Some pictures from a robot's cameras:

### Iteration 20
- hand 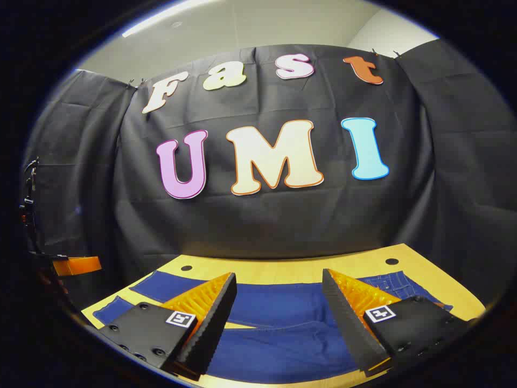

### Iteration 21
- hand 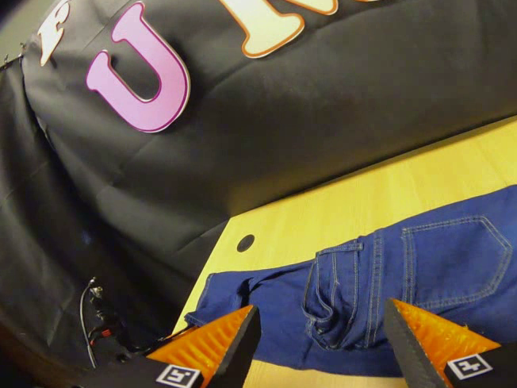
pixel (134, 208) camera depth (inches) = 31
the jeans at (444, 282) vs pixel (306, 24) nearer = jeans at (444, 282)
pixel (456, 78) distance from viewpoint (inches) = 12
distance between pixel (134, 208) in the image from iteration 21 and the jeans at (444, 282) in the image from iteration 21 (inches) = 33
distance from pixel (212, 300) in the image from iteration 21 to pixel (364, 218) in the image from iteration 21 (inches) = 14
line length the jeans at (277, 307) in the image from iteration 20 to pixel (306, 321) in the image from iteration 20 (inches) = 4
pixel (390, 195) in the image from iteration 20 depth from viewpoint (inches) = 23
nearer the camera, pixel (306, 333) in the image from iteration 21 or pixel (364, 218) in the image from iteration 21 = pixel (306, 333) in the image from iteration 21
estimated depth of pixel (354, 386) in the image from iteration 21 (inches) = 8
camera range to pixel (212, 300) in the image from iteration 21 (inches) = 19
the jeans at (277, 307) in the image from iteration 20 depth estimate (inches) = 15
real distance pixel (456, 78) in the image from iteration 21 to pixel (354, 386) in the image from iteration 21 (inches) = 22
